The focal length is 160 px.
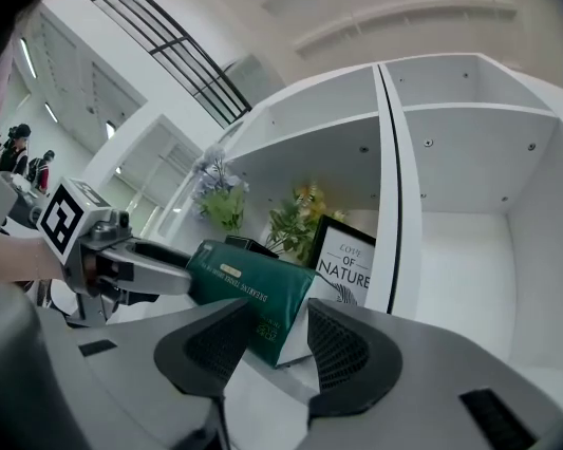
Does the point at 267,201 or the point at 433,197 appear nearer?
the point at 433,197

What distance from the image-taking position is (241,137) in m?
0.467

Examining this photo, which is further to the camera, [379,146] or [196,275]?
[379,146]

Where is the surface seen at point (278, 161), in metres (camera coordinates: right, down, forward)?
(-0.008, -0.148, 0.353)

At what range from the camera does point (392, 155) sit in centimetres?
13.9

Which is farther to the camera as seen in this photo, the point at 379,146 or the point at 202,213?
the point at 202,213

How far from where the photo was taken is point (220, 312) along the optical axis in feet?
0.285

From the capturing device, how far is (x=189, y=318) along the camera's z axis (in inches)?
2.83

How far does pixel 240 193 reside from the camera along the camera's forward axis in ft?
1.128

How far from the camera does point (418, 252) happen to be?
92 millimetres

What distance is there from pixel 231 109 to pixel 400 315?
3.022 metres

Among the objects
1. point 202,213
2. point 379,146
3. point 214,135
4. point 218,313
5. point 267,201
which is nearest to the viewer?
point 218,313

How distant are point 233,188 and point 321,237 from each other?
218 mm

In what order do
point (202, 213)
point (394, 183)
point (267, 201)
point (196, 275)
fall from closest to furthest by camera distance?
point (394, 183)
point (196, 275)
point (202, 213)
point (267, 201)

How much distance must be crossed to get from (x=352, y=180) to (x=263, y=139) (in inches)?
14.98

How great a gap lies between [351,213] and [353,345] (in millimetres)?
388

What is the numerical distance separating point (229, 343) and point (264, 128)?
0.633m

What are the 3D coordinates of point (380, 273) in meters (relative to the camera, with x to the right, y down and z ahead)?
(0.071, 0.035, 0.102)

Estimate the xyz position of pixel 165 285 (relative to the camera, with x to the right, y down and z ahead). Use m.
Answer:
(-0.119, 0.063, 0.139)

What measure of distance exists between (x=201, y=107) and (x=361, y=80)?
2.092 metres

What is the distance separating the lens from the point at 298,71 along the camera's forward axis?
2.314m

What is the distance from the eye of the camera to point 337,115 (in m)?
0.474

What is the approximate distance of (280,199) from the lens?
0.506 m
